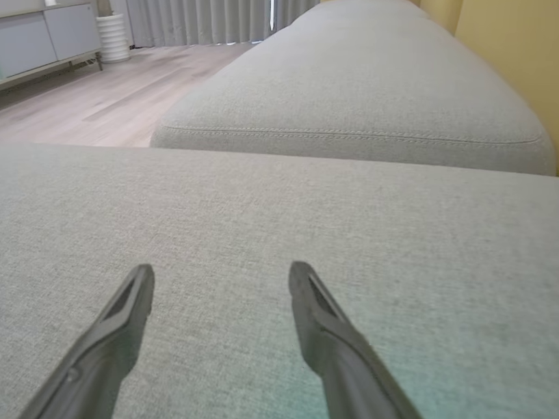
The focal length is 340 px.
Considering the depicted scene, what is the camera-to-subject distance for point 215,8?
3394mm

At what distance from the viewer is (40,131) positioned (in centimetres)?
153.5

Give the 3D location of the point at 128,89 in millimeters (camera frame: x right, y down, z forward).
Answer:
(-983, -792, 2149)

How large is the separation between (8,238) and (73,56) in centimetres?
291.5

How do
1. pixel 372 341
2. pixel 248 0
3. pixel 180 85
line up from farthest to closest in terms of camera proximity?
1. pixel 248 0
2. pixel 180 85
3. pixel 372 341

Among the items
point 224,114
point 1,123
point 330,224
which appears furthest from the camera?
point 1,123

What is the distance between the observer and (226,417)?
103mm

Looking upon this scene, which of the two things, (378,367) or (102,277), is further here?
(102,277)

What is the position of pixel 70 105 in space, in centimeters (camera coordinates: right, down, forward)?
(-124.8, -63.6, 190.0)

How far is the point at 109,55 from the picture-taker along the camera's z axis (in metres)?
2.985

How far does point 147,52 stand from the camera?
11.400 ft

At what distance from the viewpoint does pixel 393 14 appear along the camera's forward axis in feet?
4.298

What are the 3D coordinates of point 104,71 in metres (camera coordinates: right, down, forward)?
(-1.455, -1.165, 2.721)

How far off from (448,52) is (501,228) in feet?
2.101

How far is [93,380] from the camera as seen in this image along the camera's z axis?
0.060 metres

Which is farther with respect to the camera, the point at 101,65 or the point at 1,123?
the point at 101,65

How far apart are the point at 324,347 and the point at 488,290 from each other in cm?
10.8

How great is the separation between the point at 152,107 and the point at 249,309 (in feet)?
6.121

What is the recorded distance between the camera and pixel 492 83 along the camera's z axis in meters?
0.572

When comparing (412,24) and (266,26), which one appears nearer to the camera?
(412,24)

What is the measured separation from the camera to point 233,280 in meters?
0.156

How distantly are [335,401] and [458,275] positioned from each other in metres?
0.113

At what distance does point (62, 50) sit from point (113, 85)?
0.534m
